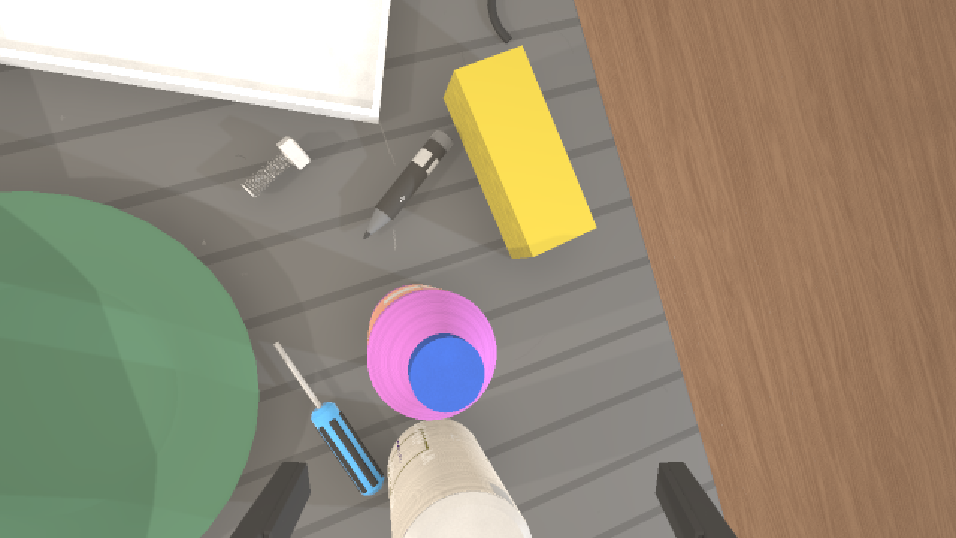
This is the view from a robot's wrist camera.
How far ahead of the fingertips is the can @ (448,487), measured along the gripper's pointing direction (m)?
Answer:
About 0.088 metres
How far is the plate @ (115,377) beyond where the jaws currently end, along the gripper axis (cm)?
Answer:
About 15.9 centimetres
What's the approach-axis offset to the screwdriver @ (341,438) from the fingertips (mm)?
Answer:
About 161 millimetres
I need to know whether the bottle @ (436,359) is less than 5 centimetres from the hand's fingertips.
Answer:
No
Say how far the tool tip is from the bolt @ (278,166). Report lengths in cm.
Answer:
About 25.4 centimetres
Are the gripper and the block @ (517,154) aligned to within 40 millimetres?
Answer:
No
